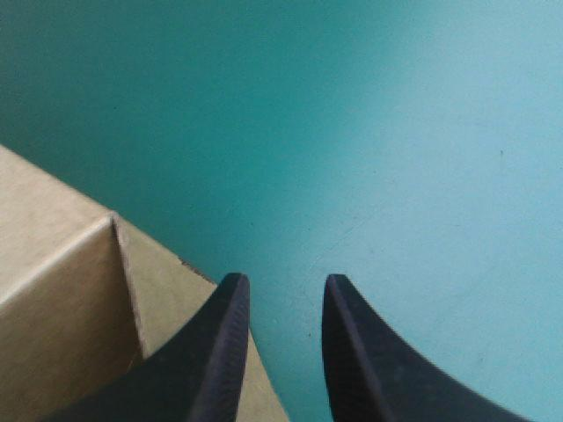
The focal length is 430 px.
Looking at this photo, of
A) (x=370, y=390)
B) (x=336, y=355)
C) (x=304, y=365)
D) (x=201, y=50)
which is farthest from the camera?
(x=201, y=50)

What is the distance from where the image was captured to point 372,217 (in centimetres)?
32.5

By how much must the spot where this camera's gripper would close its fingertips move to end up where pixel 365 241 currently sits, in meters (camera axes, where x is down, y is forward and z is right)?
(0.005, 0.196, 0.061)

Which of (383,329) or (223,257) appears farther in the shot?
(223,257)

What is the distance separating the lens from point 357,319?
9.3cm

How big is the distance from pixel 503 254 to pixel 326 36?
234 mm

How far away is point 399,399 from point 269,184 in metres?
0.29

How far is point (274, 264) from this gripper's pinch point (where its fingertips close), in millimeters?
203

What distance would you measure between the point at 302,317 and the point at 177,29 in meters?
0.30

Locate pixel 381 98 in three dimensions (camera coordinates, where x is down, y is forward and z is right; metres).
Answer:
(-0.077, 0.362, 0.084)

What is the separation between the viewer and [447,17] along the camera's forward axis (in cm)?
38.3

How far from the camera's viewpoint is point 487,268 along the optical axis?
11.78 inches

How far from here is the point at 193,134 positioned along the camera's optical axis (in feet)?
1.23

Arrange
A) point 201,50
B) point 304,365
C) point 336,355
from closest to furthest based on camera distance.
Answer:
point 336,355 → point 304,365 → point 201,50

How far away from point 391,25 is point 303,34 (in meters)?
0.08

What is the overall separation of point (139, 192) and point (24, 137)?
0.13 meters

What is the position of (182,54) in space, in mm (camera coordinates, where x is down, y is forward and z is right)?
(-128, 411, -92)

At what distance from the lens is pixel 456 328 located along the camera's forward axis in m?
0.29

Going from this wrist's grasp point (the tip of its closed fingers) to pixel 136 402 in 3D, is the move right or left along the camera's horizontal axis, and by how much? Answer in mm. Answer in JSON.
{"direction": "left", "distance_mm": 22}

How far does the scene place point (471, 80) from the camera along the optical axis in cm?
35.6

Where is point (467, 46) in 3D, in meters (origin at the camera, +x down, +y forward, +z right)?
(-0.122, 0.369, 0.157)

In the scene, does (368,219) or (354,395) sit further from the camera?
(368,219)

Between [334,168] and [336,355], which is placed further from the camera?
[334,168]

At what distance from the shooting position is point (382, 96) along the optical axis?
1.191ft

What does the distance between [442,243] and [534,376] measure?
0.10m

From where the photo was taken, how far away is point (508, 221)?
0.31 m

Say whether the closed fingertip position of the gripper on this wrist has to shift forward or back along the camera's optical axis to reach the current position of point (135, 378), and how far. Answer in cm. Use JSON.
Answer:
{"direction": "back", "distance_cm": 5.2}
